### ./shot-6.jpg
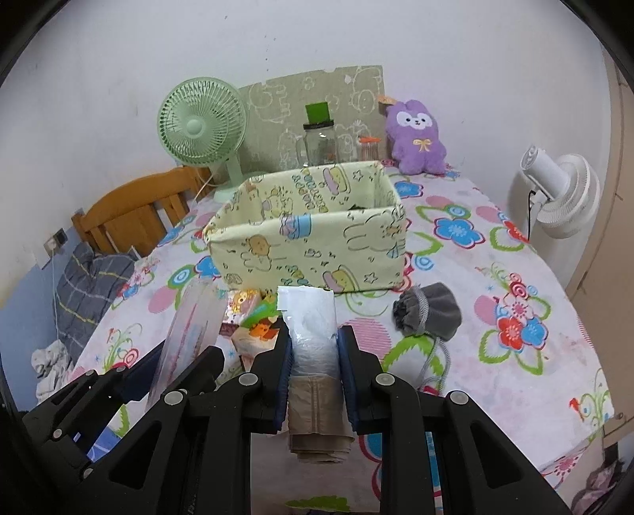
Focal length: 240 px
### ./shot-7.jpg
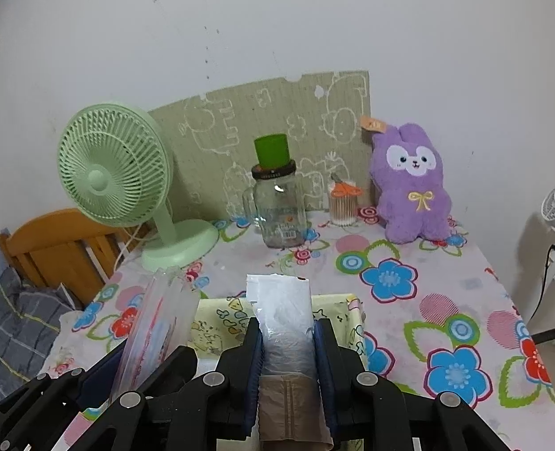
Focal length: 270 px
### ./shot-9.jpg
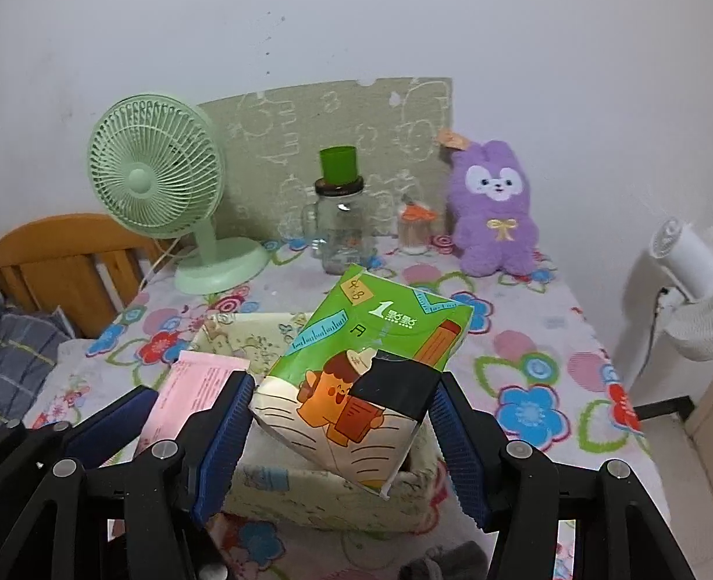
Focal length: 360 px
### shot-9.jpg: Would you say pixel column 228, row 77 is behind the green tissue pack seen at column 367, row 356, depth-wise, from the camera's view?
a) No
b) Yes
b)

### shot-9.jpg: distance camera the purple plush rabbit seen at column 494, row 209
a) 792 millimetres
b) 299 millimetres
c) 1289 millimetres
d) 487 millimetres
d)

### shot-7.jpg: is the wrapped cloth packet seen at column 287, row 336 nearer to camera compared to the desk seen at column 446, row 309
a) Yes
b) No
a)

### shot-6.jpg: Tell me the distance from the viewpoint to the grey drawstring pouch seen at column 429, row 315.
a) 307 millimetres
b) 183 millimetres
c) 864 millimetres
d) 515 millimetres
b)

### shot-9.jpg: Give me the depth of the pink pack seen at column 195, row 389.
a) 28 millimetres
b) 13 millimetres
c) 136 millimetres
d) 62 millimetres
c)

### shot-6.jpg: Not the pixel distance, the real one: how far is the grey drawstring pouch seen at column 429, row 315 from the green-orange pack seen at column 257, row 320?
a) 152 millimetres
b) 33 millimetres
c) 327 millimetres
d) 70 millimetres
a)

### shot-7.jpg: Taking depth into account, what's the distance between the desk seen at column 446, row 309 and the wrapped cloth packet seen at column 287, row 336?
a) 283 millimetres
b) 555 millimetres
a)

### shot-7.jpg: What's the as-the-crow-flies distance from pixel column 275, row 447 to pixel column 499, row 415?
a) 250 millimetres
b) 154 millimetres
a)

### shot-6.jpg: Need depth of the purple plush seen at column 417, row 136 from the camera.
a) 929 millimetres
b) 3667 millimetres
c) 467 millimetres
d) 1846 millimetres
c)

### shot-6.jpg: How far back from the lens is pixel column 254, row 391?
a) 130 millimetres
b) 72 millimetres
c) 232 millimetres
b)

